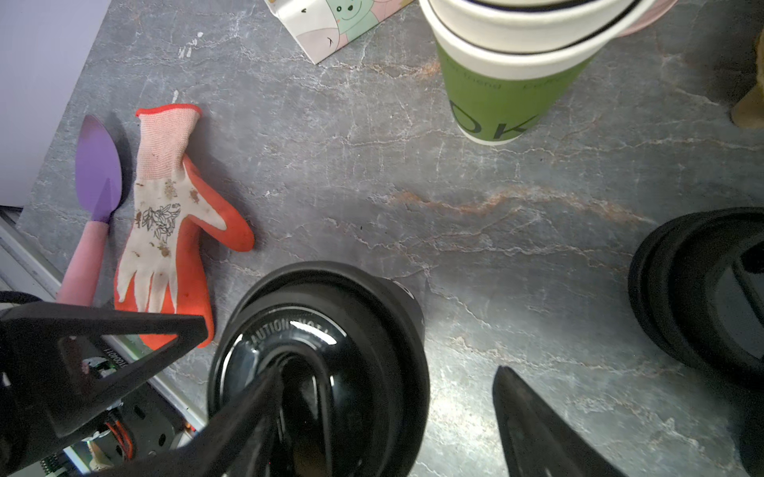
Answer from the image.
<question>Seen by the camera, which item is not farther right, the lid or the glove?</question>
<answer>The glove</answer>
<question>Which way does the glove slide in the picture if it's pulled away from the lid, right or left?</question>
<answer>Left</answer>
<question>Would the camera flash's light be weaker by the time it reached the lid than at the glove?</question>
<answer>No</answer>
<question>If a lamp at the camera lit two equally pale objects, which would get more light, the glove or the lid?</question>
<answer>The lid</answer>
